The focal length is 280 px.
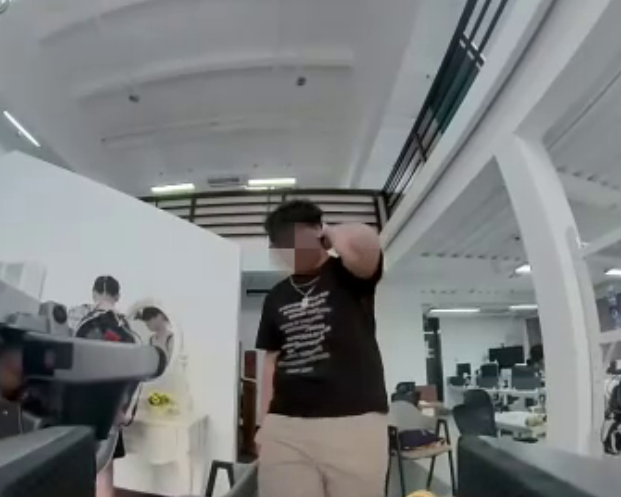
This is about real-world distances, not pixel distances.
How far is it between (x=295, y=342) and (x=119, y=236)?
209.4 centimetres

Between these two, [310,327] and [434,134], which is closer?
[310,327]

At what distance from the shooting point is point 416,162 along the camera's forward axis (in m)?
3.430

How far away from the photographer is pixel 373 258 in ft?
2.850

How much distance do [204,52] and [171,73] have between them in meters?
0.755

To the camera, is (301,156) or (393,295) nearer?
(393,295)

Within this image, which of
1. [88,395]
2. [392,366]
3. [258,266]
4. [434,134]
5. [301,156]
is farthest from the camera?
[301,156]

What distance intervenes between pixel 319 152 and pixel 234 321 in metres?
5.480

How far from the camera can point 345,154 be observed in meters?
6.423

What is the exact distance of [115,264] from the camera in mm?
2049

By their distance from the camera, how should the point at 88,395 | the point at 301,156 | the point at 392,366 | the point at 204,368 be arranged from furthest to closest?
the point at 301,156, the point at 392,366, the point at 204,368, the point at 88,395

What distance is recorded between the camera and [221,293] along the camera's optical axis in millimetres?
2035

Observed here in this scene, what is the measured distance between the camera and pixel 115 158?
6.091 meters

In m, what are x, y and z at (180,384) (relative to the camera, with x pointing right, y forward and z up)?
(-0.917, 1.703, -0.959)

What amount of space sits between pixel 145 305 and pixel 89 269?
71.7 cm

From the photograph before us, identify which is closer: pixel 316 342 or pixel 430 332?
pixel 316 342

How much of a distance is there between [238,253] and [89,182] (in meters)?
1.832

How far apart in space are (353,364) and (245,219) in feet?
11.379

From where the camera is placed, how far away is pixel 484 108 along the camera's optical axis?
68.64 inches

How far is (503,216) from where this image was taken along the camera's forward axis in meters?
2.910

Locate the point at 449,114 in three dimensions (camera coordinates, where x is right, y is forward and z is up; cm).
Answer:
(132.9, 258.0, 129.8)

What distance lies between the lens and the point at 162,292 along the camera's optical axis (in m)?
1.991

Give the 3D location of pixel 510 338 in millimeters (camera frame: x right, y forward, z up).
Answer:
(4756, 5833, -1877)
